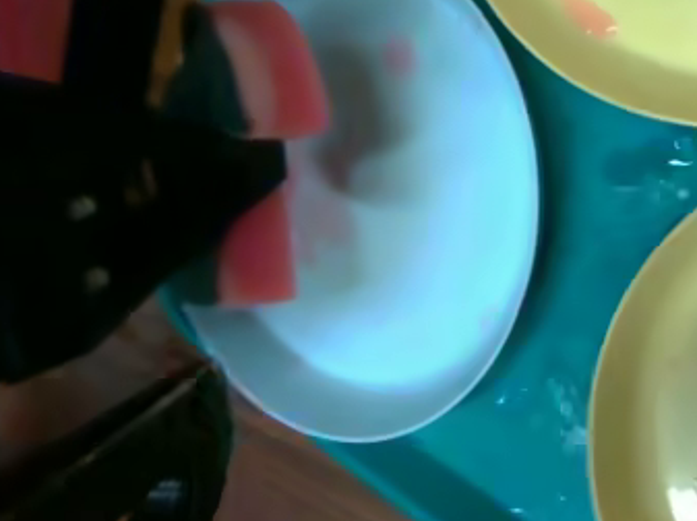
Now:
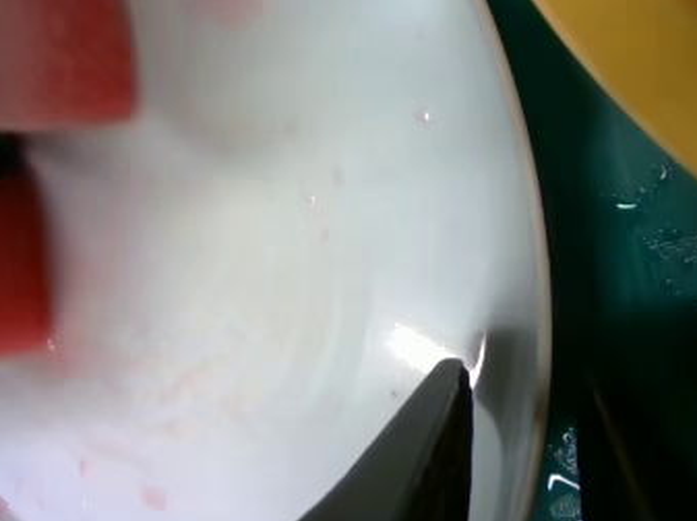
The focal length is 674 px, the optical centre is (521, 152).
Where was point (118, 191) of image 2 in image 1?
[358, 163]
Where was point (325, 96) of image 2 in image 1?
[450, 95]
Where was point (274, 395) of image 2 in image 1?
[437, 242]
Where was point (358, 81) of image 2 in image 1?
[464, 86]
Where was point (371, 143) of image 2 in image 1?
[471, 111]
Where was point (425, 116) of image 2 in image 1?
[492, 94]
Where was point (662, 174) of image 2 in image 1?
[587, 98]
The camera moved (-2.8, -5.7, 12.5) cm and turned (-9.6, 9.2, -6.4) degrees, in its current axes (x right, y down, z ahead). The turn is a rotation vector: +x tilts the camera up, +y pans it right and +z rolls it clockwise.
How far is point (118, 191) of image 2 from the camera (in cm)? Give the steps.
Same point in image 1: (358, 163)
Lens distortion: small
With the camera's turn undone = (358, 163) rotated by (9.6, -9.2, 6.4) degrees = (241, 21)
Shift in y = 21 − 191 = -170 px
Pixels from centre = 21 − 152 = -131 px
Depth = (focal length × move down − pixels from centre × move ahead) / shift = (674 × (-5.7) − (-131) × 12.5) / (-170) = (-3841.8 − (-1637.5)) / (-170) = -2204.3 / (-170) = 13.0 cm
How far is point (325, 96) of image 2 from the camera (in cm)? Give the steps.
Same point in image 1: (450, 95)
Lens distortion: small
With the camera's turn undone = (450, 95) rotated by (9.6, -9.2, 6.4) degrees = (348, -39)
Shift in y = -39 − 96 = -135 px
Pixels from centre = -39 − 152 = -191 px
Depth = (focal length × move down − pixels from centre × move ahead) / shift = (674 × (-5.7) − (-191) × 12.5) / (-135) = (-3841.8 − (-2387.5)) / (-135) = -1454.3 / (-135) = 10.8 cm
